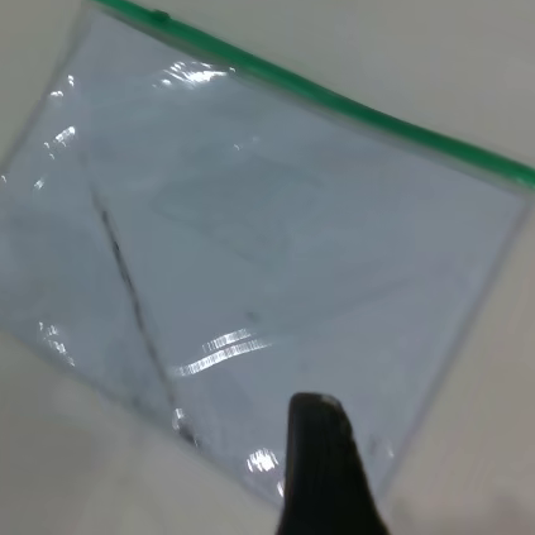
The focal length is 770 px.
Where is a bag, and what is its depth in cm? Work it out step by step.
Pixel: (247, 232)
Opposite edges: (21, 134), (449, 361)
Span in the image = sqrt((449 - 21)^2 + (361 - 134)^2) = 484 px
Physical span: about 29.4 cm
Distance from the camera = focal length * physical span / span in the image = 770 * 29.4 / 484 = 46.8 cm
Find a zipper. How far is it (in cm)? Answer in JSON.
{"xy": [310, 86], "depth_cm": 46.5}
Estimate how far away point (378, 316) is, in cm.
41.5
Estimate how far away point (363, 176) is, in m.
0.44
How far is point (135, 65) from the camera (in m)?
0.50
